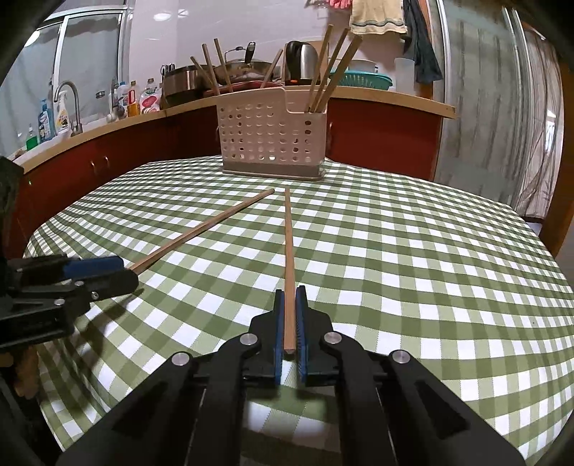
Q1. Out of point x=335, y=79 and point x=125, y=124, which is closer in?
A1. Point x=335, y=79 sits closer.

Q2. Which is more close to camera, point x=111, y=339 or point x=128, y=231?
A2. Going with point x=111, y=339.

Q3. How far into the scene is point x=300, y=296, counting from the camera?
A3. Approximately 11.8 cm.

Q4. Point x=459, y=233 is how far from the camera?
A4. Point x=459, y=233 sits about 20.3 cm away.

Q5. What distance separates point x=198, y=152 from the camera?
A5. 84.0 cm, roughly.

